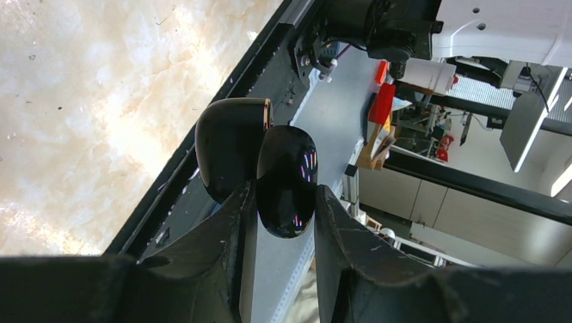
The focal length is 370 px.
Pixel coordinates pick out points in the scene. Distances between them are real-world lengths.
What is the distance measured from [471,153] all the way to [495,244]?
114.7cm

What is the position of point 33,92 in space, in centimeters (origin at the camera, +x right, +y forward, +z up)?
(-12.9, 18.6, 3.5)

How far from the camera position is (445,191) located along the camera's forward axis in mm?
4246

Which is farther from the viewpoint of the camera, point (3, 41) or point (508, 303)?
point (3, 41)

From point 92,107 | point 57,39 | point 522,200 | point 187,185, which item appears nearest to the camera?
point 57,39

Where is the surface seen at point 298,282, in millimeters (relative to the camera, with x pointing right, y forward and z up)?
(28, 817, -261)

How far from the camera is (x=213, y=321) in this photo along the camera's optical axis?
0.06 metres

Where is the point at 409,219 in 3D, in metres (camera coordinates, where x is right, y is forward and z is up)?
(1.457, 4.442, -0.685)

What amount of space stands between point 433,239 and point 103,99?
14.942 feet

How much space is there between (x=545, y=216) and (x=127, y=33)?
4.72m

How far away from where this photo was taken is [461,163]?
4.62 metres

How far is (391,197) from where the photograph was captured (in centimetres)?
446.4

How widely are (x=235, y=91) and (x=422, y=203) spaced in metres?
4.34

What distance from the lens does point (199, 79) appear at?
0.30 m

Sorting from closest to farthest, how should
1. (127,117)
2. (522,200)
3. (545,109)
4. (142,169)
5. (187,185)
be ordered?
(127,117), (142,169), (187,185), (545,109), (522,200)

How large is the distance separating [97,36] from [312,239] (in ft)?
2.20

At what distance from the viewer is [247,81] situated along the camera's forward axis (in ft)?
1.23

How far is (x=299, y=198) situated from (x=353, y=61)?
1.982ft

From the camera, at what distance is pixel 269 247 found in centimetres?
57.5

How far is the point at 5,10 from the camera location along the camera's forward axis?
0.16m

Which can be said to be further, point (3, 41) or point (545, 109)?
point (545, 109)

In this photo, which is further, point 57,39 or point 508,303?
point 57,39

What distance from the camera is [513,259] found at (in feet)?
13.32
